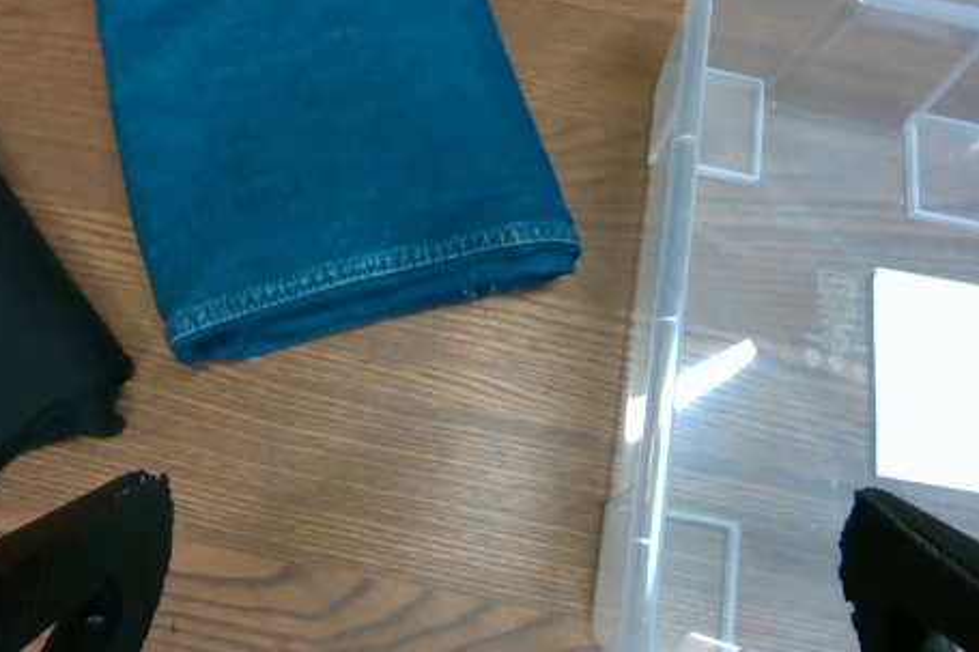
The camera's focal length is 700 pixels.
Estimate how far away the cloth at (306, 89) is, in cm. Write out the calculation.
True size ≈ 21.2 cm
Edge pixels: (120, 137), (499, 41)
Apparent size = √((499 - 120)² + (137 - 41)²) = 391 px
Distance = focal length × true size / apparent size = 700 × 21.2 / 391 = 38.0 cm
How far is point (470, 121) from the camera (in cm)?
37.0
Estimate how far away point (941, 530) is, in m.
0.077
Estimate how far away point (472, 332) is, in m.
0.394
